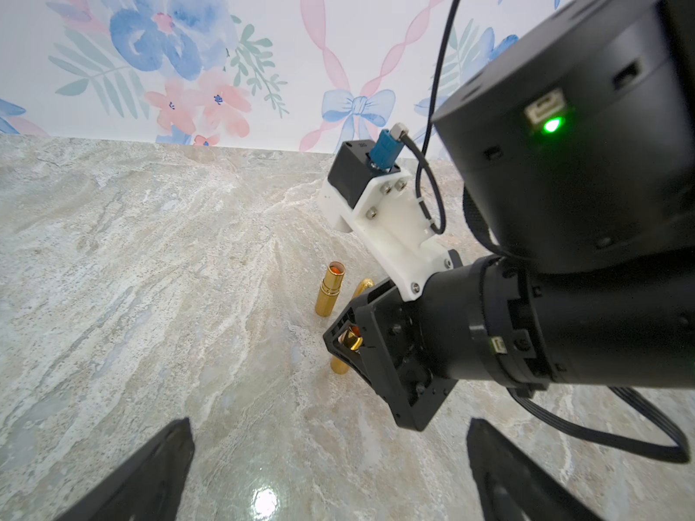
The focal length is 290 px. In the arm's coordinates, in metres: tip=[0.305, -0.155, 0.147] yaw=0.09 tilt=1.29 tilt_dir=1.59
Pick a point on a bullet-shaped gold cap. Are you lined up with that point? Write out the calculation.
Bullet-shaped gold cap: pixel (332, 283)
Spot straight below the gripper: (284, 511)
Offset right in the picture ≈ 0.021 m
Offset up in the picture ≈ 0.148 m
Picture right, in the arm's axes = (cos(yaw), sin(yaw)) = (cos(0.09), sin(0.09)) = (0.996, 0.090)
Picture up, in the arm's axes = (-sin(yaw), cos(yaw)) = (-0.090, 0.996)
Move = offset right · picture right + offset up · picture up = 0.021 · (0.996, 0.090) + 0.148 · (-0.090, 0.996) = (0.008, 0.149) m
Goal = tip + move = (0.305, -0.155) + (0.008, 0.149) = (0.313, -0.006) m
Distance to move = √(0.008² + 0.149²) = 0.149 m
Lined up (within 0.02 m)? 0.149 ≥ 0.02, so no
